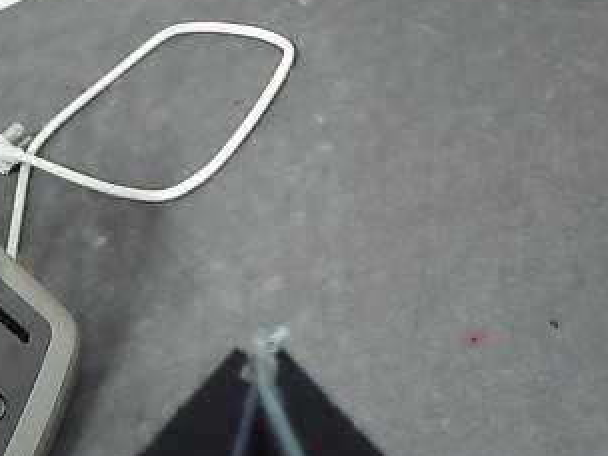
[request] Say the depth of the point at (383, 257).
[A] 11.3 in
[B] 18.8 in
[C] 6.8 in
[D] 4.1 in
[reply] [B] 18.8 in
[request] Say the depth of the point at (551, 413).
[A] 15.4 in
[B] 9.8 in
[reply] [A] 15.4 in
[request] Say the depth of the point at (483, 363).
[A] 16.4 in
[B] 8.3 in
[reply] [A] 16.4 in
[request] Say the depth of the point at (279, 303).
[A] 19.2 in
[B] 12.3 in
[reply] [A] 19.2 in
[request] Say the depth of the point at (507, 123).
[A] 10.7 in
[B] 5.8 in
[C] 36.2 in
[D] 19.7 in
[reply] [D] 19.7 in
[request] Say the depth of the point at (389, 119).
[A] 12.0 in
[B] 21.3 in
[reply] [B] 21.3 in
